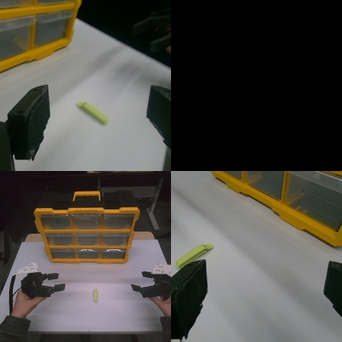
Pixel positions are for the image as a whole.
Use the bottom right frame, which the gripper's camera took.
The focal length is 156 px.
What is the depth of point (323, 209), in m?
0.248
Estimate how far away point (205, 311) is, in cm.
20.4
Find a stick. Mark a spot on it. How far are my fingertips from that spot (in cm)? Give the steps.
Where the fingertips would meet: at (262, 265), depth ≈ 11.2 cm
Stick: at (193, 256), depth ≈ 25.5 cm
Forward = object depth − fingertip depth = 25.5 − 11.2 = 14.3 cm
Right of the fingertips ≈ -10.3 cm
Down from the fingertips ≈ -0.7 cm
Total distance = √(forward² + right² + down²) = √(14.3² + (-10.3)² + (-0.7)²) = 17.6 cm
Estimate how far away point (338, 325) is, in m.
0.183
